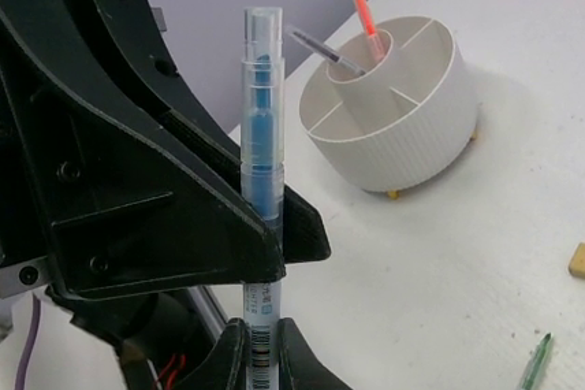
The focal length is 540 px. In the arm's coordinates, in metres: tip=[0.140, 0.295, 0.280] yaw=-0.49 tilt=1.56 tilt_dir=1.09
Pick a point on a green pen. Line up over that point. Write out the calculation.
Green pen: pixel (537, 363)
Spot straight below the gripper: (262, 319)
Offset right in the image: about 0.043 m
Offset up in the image: about 0.087 m (as if seen from straight overhead; perspective puts the point's pixel below the landing spot)
Image right, in the arm's axes = (cos(yaw), sin(yaw)) = (cos(-0.49), sin(-0.49)) = (0.882, -0.471)
Image up, in the arm's axes = (-sin(yaw), cos(yaw)) = (0.471, 0.882)
Move = offset right * image right + offset up * image up = 0.043 * (0.882, -0.471) + 0.087 * (0.471, 0.882) = (0.079, 0.056) m
Goal = tip + move = (0.140, 0.295) + (0.079, 0.056) = (0.219, 0.351) m
Length of the move = sqrt(0.079^2 + 0.056^2) = 0.097 m
Lined up already (within 0.02 m)? 0.097 >= 0.02, so no
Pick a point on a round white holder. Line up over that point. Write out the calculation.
Round white holder: pixel (356, 123)
Spot straight below the gripper: (262, 319)
Offset right in the image: about -0.031 m (as if seen from straight overhead; perspective puts the point's pixel right of the landing spot)
Offset up in the image: about 0.319 m
Image right, in the arm's axes = (cos(yaw), sin(yaw)) = (cos(-0.49), sin(-0.49)) = (0.882, -0.471)
Image up, in the arm's axes = (-sin(yaw), cos(yaw)) = (0.471, 0.882)
Move = offset right * image right + offset up * image up = -0.031 * (0.882, -0.471) + 0.319 * (0.471, 0.882) = (0.123, 0.296) m
Goal = tip + move = (0.140, 0.295) + (0.123, 0.296) = (0.263, 0.591) m
Length of the move = sqrt(0.123^2 + 0.296^2) = 0.321 m
Lined up already (within 0.02 m)? 0.321 >= 0.02, so no
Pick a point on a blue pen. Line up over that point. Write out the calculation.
Blue pen: pixel (264, 62)
Spot straight below the gripper: (262, 319)
Offset right in the image: about 0.037 m
Offset up in the image: about 0.020 m
Image right, in the arm's axes = (cos(yaw), sin(yaw)) = (cos(-0.49), sin(-0.49)) = (0.882, -0.471)
Image up, in the arm's axes = (-sin(yaw), cos(yaw)) = (0.471, 0.882)
Move = offset right * image right + offset up * image up = 0.037 * (0.882, -0.471) + 0.020 * (0.471, 0.882) = (0.042, 0.000) m
Goal = tip + move = (0.140, 0.295) + (0.042, 0.000) = (0.182, 0.295) m
Length of the move = sqrt(0.042^2 + 0.000^2) = 0.042 m
Lined up already (within 0.02 m)? 0.042 >= 0.02, so no
